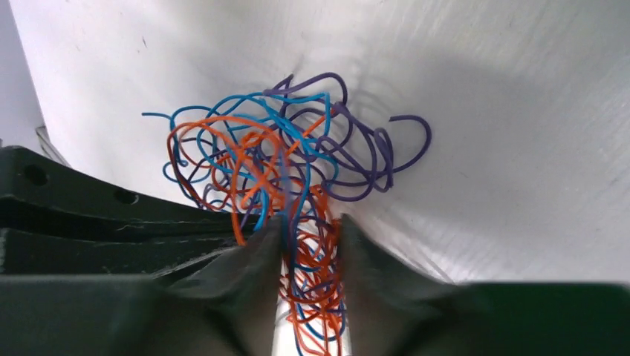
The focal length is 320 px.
Input: Now find how far the spot at pixel (212, 187) is from the spot at pixel (306, 41). In centimeters, please. A rough figure will do.
Output: about 12cm
Input: Please give distance of the spot at pixel (259, 246) from the spot at pixel (546, 70). In centimeters, please. A rough figure will do.
Output: about 10cm
Input: Is the distance from the camera to the spot at pixel (306, 41) smaller than the distance from the camera to the spot at pixel (460, 15)? Write 1 for yes and 0 for no.
Output: 0
Input: Could you estimate how far the spot at pixel (546, 70) is from the camera? In centimeters, please. A rough figure will do.
Output: about 9cm
Input: Between the spot at pixel (460, 15) and the spot at pixel (460, 219), how far is it? In centimeters, please. A rough figure will do.
Output: about 7cm
Input: How far away from the viewer does the spot at pixel (460, 219) sit? In centimeters, please. A rough figure will do.
Output: about 12cm
Input: Are the camera and the spot at pixel (212, 187) separated by more than 50cm? Write 1 for yes and 0 for no.
Output: 0
Input: Estimate depth: the spot at pixel (259, 246). In centimeters, please. A rough figure will do.
Output: about 10cm
